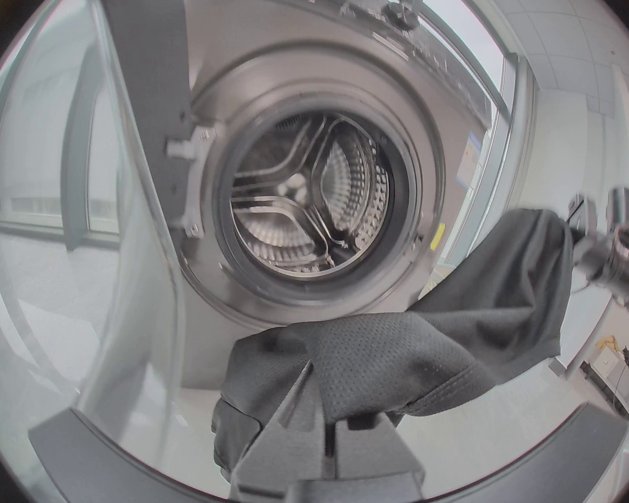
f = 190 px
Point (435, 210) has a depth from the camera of 0.321 m.
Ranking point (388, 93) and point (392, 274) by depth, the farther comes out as point (392, 274).
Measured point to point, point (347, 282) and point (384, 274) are 0.075 m apart.
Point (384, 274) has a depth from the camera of 0.350 m.
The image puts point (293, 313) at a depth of 0.322 m.
